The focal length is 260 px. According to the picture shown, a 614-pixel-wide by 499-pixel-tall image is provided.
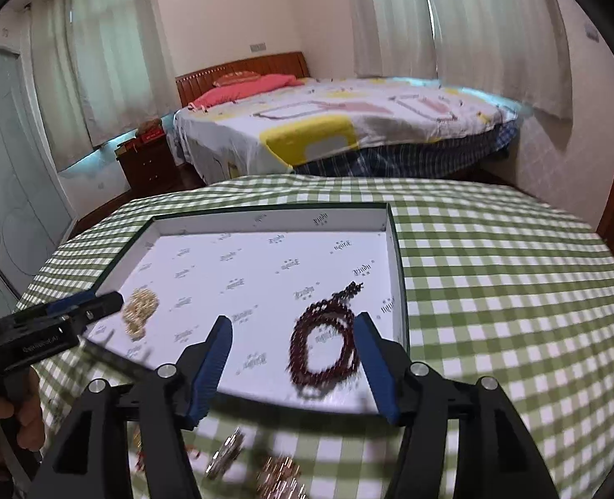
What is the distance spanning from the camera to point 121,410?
5.3cm

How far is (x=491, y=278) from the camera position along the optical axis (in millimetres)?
208

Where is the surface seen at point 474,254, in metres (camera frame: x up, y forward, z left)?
(-0.004, 0.238, -0.186)

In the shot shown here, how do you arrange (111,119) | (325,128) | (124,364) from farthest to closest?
(111,119) > (325,128) > (124,364)

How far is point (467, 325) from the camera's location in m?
0.177

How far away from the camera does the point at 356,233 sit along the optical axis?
28.6 centimetres

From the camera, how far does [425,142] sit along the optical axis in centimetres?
66.4

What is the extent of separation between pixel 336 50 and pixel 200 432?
8.845 feet

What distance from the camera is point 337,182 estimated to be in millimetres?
442

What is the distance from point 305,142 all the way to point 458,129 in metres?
0.642

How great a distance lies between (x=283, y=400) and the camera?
6.10 inches

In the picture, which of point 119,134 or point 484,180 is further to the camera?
point 119,134

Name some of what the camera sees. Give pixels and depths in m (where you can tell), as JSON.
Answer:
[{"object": "bed", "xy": [341, 126], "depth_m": 0.515}, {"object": "green checked tablecloth", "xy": [487, 288], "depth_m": 0.200}, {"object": "dark red bead bracelet", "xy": [325, 349]}]

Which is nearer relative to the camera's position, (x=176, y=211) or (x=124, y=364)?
(x=124, y=364)

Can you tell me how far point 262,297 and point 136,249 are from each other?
8.48 inches

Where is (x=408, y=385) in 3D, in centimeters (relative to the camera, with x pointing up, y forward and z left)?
(-4.5, 7.1, -3.4)

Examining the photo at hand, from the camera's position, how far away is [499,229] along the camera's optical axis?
263 mm

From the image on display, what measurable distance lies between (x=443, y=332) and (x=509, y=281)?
4.21 inches
